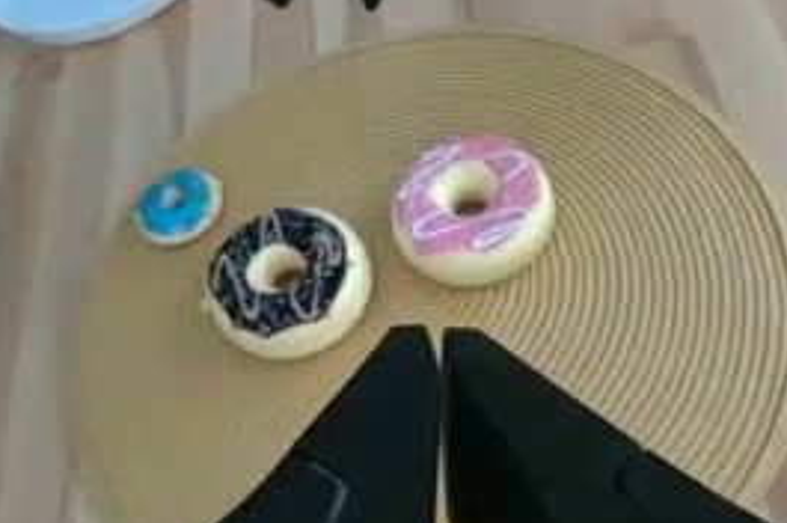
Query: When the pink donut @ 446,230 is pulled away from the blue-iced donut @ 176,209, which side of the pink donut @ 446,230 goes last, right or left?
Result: left
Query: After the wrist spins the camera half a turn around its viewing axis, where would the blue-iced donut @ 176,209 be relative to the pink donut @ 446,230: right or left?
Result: right
